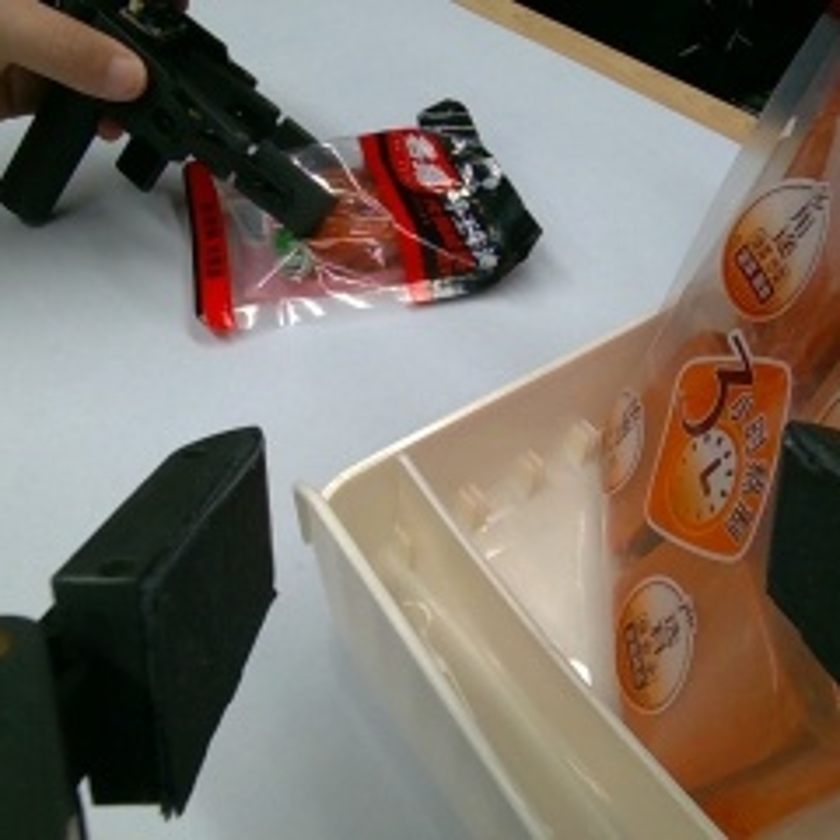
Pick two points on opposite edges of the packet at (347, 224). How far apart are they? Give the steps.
Physical size: about 14.9 cm
Endpoints: (195, 263), (507, 185)
Size in pixels = sqrt((507 - 195)^2 + (263 - 185)^2) = 322 px
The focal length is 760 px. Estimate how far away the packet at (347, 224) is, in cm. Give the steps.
Depth = focal length * physical size / size in pixels = 760 * 14.9 / 322 = 35.2 cm
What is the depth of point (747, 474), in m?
0.177
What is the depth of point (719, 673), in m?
0.172
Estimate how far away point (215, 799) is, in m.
0.202
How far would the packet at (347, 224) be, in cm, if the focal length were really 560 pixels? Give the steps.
Depth = focal length * physical size / size in pixels = 560 * 14.9 / 322 = 25.9 cm
